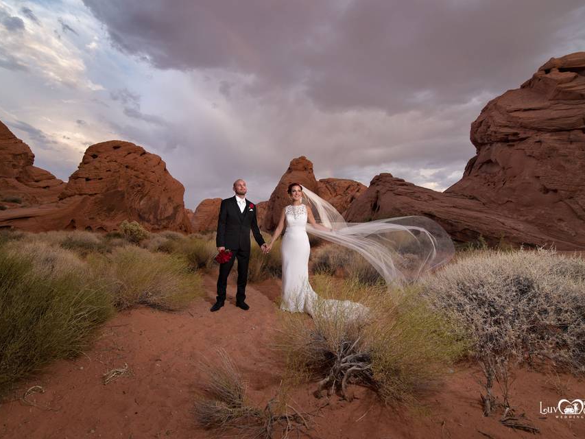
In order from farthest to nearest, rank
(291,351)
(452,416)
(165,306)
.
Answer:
(165,306), (291,351), (452,416)

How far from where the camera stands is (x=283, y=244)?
5.43 m

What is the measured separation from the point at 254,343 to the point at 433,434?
2.49m

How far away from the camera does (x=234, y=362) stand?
3.41 m

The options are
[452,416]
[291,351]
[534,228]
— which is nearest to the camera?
[452,416]

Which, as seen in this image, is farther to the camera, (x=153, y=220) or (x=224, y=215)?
(x=153, y=220)

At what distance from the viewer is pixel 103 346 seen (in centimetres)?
344

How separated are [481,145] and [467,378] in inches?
708

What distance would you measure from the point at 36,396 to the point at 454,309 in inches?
186

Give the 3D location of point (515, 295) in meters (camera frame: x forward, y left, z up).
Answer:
(4.03, -3.10, -1.06)

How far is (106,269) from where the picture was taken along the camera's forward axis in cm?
492

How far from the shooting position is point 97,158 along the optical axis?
1739 cm

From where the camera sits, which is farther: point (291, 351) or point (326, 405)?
point (291, 351)

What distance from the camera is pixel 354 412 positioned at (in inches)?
98.2

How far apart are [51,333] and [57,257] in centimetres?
362

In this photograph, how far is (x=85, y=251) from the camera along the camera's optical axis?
8.94 meters

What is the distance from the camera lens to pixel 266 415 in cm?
228

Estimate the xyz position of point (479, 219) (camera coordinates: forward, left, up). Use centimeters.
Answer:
(1295, -838, -2)

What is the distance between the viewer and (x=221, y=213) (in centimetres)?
546

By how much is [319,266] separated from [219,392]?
6.48m

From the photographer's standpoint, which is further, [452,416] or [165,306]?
[165,306]

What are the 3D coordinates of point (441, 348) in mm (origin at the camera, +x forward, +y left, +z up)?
(2840, -1460, -1270)

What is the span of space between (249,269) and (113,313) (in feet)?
14.9
